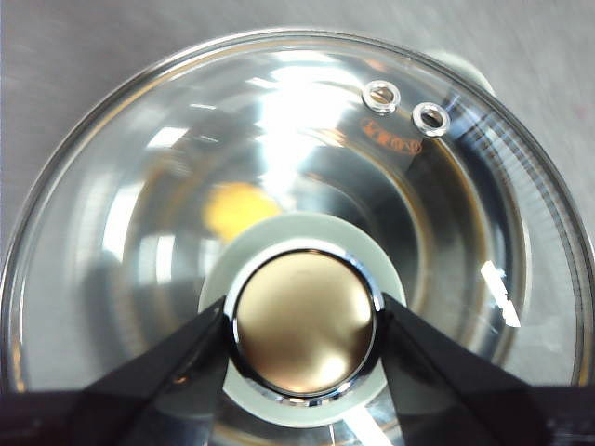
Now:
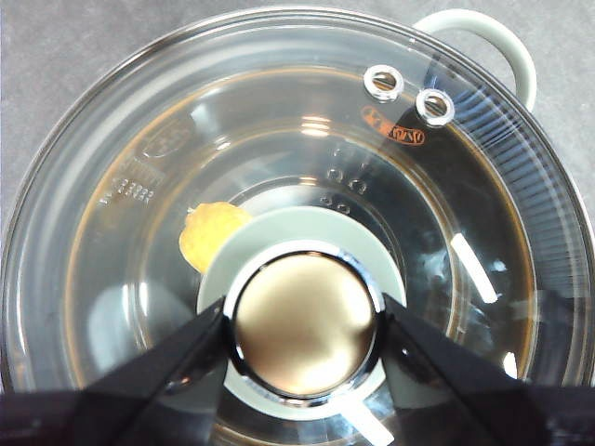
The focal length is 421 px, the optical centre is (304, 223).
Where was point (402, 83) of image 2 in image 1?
[399, 97]
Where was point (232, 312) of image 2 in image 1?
moved
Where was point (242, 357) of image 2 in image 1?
moved
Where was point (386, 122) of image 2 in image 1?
[384, 132]
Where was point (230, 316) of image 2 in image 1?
moved
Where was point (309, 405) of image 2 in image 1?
moved
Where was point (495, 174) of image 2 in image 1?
[463, 174]
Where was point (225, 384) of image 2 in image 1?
moved
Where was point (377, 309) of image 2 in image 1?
moved
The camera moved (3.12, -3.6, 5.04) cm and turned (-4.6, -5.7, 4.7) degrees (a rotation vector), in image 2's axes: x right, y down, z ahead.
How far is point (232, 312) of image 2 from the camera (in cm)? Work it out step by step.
Match in image 1: it moved, so can't triangulate
Estimated depth ≈ 11.3 cm
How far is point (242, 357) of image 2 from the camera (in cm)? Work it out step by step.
Match in image 1: it moved, so can't triangulate
Estimated depth ≈ 11.2 cm
